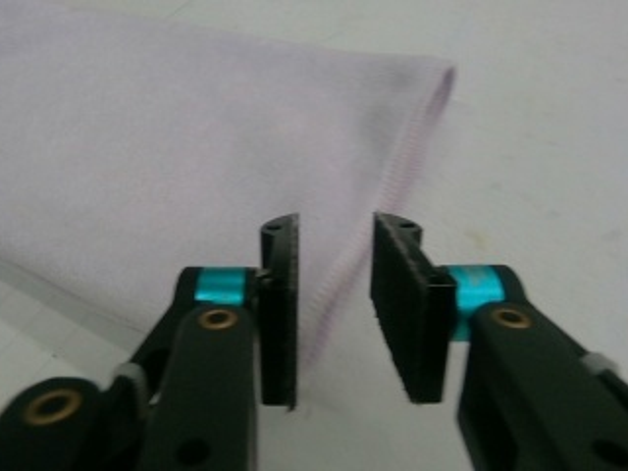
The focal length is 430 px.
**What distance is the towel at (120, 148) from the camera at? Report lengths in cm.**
22.6

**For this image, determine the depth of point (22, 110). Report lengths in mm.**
253

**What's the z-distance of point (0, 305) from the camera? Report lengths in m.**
0.168

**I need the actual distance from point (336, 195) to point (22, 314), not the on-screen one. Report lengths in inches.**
5.6

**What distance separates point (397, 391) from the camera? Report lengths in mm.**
143

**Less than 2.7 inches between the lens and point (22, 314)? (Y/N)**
N

